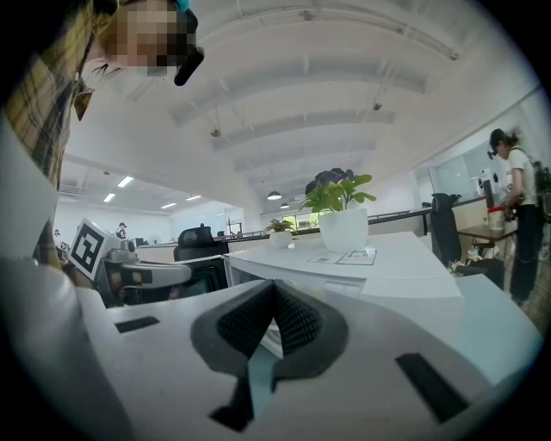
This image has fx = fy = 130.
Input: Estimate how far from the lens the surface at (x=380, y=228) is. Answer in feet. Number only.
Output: 3
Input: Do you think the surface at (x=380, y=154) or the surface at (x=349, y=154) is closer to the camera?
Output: surface at (x=380, y=154)
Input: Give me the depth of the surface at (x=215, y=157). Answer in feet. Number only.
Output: 12
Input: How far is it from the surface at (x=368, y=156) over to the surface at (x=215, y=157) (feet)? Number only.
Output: 17
